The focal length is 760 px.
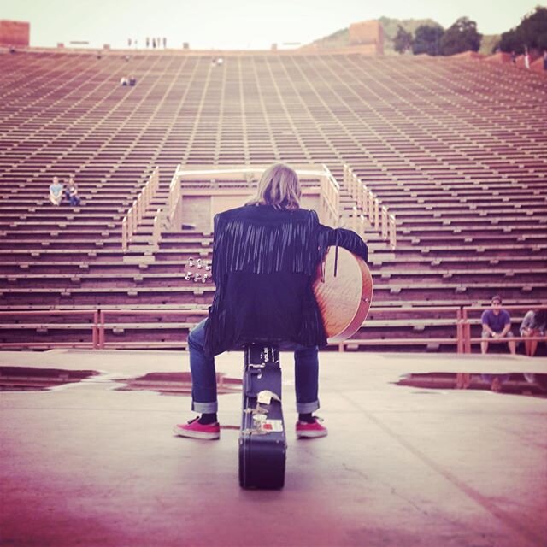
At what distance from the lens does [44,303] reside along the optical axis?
12.5m

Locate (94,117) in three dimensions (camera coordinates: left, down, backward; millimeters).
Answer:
(6343, -5525, -27078)

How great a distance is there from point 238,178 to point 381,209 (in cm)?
479

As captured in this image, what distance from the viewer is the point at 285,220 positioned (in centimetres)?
320

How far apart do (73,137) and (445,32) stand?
43880mm

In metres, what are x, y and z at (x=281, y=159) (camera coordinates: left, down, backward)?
(-0.23, -3.16, -21.20)

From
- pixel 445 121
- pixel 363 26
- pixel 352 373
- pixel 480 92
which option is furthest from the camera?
pixel 363 26

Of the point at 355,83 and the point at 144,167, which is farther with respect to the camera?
the point at 355,83

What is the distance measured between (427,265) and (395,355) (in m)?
4.72

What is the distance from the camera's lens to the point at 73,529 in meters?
2.20

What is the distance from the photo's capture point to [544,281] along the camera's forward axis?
13.1 meters

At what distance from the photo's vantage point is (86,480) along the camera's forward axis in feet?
9.09

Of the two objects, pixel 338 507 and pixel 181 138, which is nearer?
pixel 338 507

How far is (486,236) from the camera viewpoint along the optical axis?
576 inches

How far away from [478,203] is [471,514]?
587 inches

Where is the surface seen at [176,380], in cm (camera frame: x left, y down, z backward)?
(79, 88, -626)

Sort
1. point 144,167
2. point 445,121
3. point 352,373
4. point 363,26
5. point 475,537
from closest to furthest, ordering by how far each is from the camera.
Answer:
1. point 475,537
2. point 352,373
3. point 144,167
4. point 445,121
5. point 363,26

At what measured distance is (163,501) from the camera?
251cm

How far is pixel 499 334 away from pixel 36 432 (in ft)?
25.8

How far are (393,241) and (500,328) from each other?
4075 mm

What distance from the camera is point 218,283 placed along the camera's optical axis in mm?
3240

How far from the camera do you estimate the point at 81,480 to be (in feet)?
9.09
